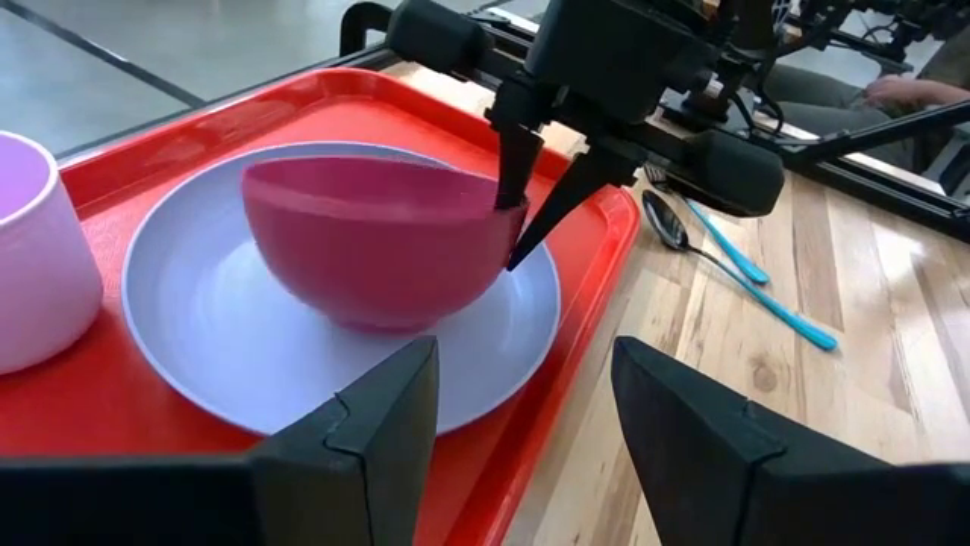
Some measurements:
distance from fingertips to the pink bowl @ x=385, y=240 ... 120 millimetres
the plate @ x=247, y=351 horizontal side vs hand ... left
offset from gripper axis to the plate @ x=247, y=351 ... 145 millimetres left, 76 millimetres down
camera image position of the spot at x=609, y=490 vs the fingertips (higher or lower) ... lower
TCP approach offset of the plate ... 147 millimetres
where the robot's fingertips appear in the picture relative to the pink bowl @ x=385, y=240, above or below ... below
